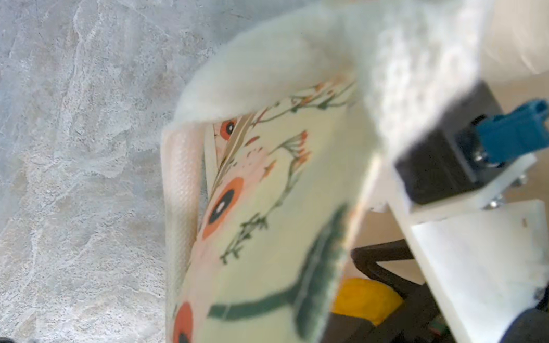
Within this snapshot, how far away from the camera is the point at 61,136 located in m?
0.323

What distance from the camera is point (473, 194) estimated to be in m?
0.133

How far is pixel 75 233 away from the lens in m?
0.292

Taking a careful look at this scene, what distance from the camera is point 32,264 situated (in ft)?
0.891

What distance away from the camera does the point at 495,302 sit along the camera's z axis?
15.0 centimetres

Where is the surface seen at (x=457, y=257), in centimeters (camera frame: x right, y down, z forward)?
(6.5, 3.1, 14.2)

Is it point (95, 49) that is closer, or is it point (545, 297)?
point (545, 297)

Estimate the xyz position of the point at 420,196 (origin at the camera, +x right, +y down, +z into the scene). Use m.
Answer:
(0.049, 0.010, 0.136)

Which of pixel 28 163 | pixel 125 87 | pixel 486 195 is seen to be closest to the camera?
pixel 486 195

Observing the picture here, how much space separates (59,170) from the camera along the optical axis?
1.015 ft

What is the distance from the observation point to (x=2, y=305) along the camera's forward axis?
25.3 centimetres

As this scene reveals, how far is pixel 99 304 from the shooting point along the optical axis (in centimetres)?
27.4

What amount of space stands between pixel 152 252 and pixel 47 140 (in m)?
0.152

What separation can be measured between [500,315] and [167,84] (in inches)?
13.11

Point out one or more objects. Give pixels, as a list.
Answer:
- printed wall (253, 274)

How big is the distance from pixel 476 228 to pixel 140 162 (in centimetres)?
28.0

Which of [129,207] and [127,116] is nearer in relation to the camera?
[129,207]

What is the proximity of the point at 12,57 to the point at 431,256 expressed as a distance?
0.418 m
